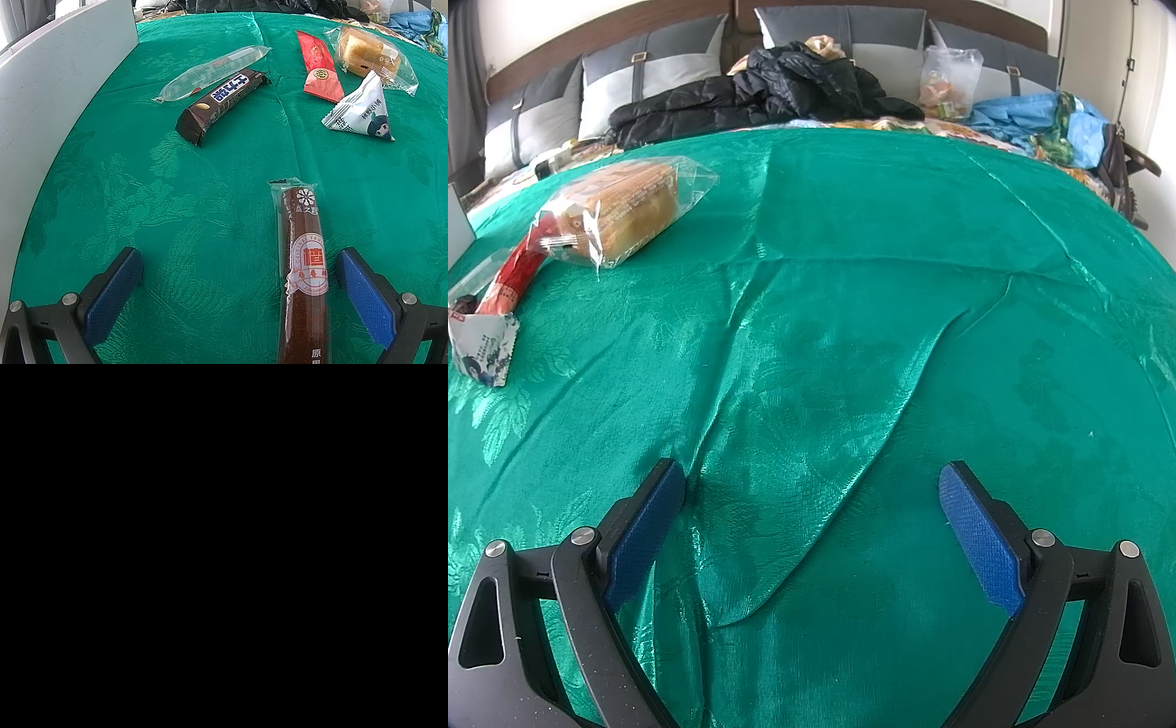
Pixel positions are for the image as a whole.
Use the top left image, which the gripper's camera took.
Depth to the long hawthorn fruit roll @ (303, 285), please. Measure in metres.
Approx. 0.082 m.
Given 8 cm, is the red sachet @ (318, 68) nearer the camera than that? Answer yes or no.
No.
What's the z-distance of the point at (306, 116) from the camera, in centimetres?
Approx. 17.3 cm.
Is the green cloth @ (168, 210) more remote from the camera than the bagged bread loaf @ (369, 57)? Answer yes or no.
No.
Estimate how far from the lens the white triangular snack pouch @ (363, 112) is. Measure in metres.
Approx. 0.144 m.
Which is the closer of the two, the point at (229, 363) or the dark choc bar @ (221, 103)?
The point at (229, 363).
